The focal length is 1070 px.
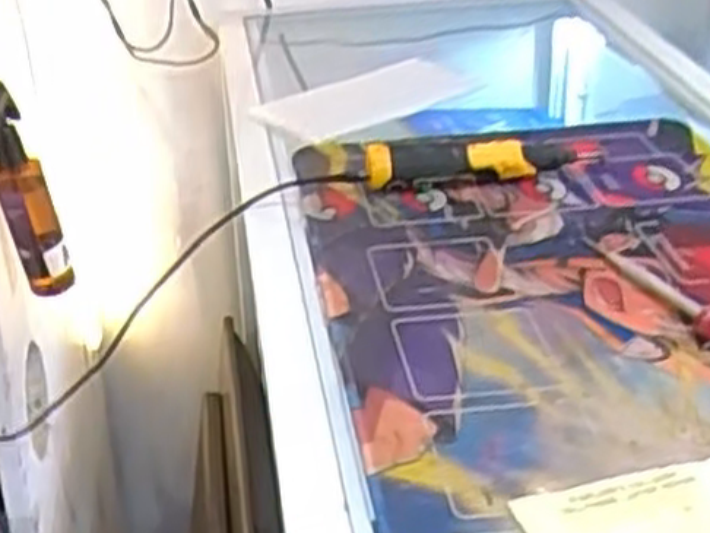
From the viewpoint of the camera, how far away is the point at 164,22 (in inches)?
41.57

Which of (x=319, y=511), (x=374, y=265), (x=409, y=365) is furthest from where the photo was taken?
(x=374, y=265)

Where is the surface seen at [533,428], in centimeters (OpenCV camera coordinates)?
(8.4, 7.6, 51.3)

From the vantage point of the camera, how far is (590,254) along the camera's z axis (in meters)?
0.652

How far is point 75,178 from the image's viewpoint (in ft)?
3.901

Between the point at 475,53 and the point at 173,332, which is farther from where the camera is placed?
the point at 173,332

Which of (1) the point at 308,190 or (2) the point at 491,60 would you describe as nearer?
(1) the point at 308,190

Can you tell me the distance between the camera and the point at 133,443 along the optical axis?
1.407 metres

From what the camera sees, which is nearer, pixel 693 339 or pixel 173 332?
pixel 693 339

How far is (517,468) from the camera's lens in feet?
1.601

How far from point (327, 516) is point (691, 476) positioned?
158 mm

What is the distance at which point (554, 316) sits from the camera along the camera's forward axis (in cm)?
59.2

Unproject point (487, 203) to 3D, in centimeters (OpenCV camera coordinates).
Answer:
(8.6, -4.1, 70.7)

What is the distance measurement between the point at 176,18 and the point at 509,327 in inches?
24.08

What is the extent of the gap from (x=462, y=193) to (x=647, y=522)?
1.020 feet

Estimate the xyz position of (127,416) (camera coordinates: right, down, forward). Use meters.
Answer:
(-0.297, 0.197, 1.387)

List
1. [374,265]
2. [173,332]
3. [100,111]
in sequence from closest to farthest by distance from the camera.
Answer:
[374,265] → [100,111] → [173,332]

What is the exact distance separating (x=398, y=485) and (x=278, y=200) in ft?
0.911

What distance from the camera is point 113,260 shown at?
126.5cm

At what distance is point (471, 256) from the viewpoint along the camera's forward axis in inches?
25.67

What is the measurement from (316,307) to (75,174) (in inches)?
25.99

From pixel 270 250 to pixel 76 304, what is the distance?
0.645 m

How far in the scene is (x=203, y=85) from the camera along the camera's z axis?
111.6 cm
